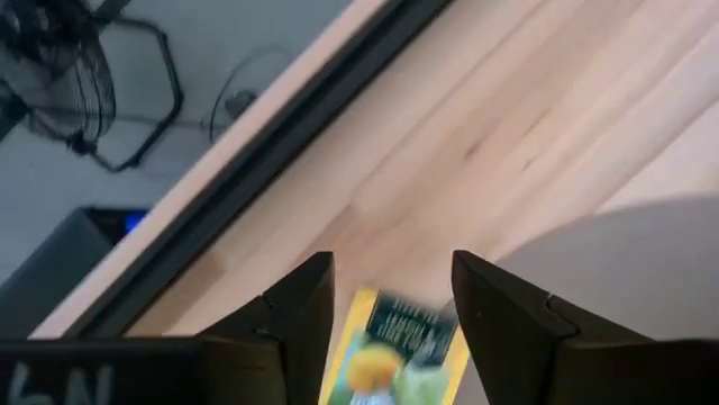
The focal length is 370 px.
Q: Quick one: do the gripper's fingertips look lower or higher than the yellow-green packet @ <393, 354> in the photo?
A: higher
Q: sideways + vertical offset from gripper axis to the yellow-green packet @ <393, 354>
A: right by 0.6 centimetres and down by 7.9 centimetres
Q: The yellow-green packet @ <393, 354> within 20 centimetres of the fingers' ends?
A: yes
